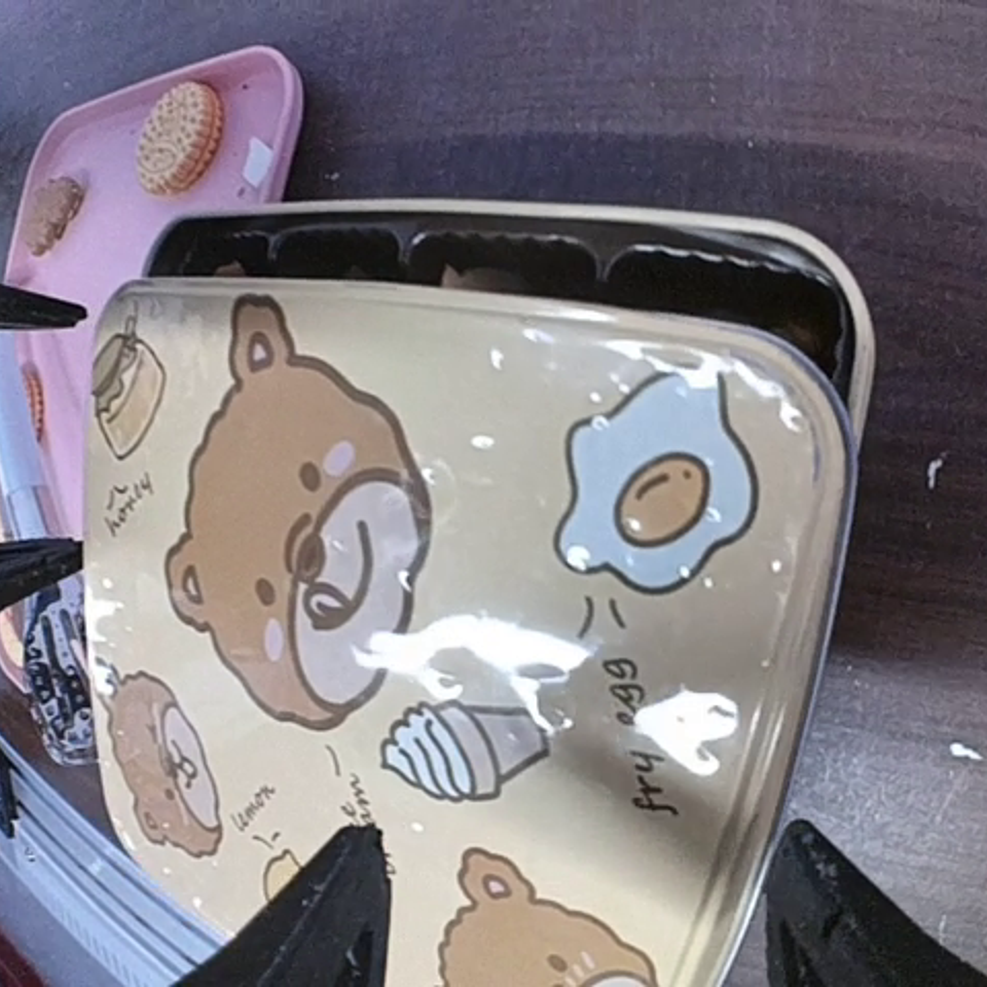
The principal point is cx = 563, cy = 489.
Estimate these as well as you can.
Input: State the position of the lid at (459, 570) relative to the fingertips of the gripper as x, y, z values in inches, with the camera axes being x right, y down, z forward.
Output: -0.8, -1.6, 1.0
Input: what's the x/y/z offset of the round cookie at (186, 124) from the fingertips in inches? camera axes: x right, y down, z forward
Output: -5.8, -7.7, 4.9
